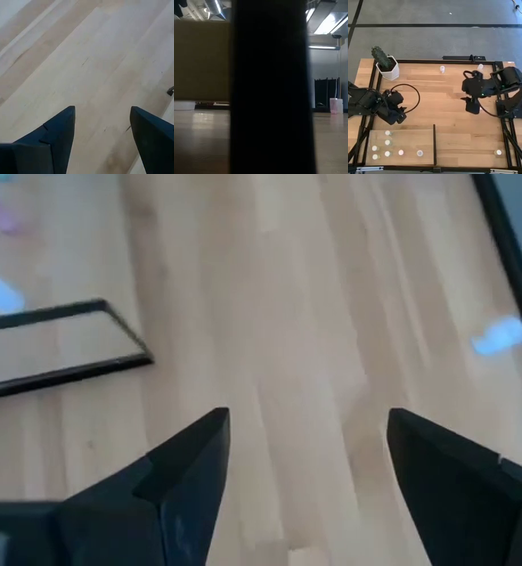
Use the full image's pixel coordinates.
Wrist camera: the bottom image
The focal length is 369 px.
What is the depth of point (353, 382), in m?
0.477
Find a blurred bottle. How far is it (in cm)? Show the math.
Location: (500, 336)
Edges: (492, 324), (504, 350)
Span in pixels = √((504 - 492)² + (350 - 324)²) = 29 px
Real span ≈ 3.9 cm
Depth = focal length · real span / span in pixels = 369 · 3.9 / 29 = 49.6 cm
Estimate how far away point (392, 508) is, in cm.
44.4
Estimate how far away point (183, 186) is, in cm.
52.4
